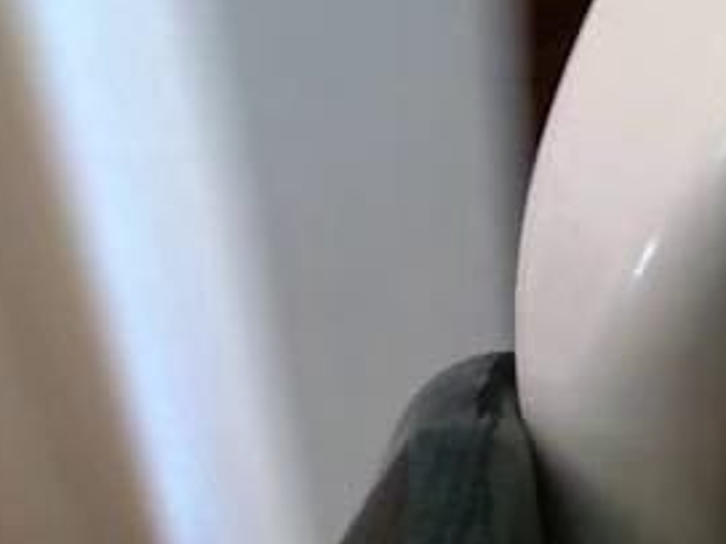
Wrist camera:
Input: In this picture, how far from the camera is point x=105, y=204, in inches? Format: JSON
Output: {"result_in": 30}
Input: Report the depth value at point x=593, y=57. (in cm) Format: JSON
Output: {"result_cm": 7}
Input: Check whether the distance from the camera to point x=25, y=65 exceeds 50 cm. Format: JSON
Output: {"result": true}
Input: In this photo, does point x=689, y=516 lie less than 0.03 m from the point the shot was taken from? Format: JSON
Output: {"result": false}
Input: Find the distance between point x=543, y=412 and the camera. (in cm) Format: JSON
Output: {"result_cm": 7}
